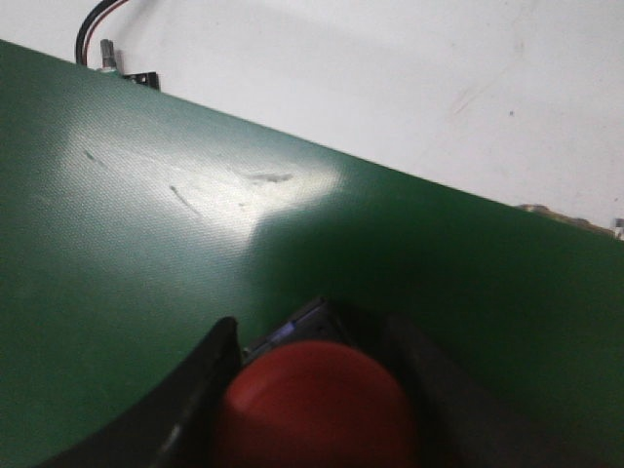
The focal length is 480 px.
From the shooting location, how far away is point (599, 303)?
0.547 feet

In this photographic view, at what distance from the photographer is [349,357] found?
86mm

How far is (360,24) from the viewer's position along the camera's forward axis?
0.247 metres

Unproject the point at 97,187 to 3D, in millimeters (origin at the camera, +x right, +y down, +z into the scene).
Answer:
(-73, -12, 167)

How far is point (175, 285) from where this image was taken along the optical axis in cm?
16.6

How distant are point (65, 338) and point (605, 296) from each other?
0.185 m

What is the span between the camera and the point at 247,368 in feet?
0.292

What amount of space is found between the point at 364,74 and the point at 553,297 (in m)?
0.139

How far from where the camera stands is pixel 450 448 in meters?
0.067

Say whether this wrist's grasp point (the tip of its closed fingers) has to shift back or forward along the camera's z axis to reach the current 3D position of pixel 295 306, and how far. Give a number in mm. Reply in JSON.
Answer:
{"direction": "forward", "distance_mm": 49}

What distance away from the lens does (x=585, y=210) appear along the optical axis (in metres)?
0.238

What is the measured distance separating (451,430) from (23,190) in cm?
15.9

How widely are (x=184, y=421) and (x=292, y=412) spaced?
18mm

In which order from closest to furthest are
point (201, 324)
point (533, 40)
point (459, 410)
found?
point (459, 410), point (201, 324), point (533, 40)

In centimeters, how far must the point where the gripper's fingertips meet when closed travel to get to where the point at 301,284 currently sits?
5.1

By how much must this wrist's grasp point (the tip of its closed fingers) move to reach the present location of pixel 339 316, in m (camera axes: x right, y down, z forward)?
(0.008, 0.000, 0.049)

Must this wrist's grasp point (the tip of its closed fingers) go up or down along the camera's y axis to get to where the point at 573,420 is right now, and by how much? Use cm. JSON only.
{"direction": "down", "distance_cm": 3.5}

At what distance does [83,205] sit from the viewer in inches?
6.57

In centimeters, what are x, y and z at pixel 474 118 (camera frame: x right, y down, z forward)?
(8.3, -5.2, 24.3)

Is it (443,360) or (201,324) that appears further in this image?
(201,324)

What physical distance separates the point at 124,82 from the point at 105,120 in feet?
0.048

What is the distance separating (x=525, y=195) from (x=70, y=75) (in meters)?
0.206

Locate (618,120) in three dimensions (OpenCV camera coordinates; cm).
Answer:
(15.6, -5.2, 24.4)

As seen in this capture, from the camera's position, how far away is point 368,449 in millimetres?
79

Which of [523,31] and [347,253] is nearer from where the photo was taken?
[347,253]

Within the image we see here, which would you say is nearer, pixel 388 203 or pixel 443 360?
pixel 443 360

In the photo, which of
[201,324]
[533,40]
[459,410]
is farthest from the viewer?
[533,40]
